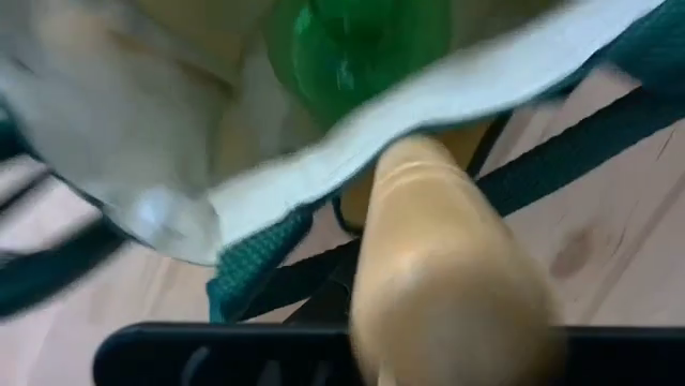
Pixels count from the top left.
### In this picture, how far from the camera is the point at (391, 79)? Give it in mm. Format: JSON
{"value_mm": 204}

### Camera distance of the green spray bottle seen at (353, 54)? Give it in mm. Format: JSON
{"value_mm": 205}

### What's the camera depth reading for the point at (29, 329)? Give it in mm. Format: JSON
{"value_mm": 265}

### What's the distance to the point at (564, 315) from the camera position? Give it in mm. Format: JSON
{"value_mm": 214}

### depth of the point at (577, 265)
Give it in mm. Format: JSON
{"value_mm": 210}

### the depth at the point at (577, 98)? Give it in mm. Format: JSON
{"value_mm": 199}

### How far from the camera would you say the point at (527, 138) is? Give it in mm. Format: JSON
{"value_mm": 205}

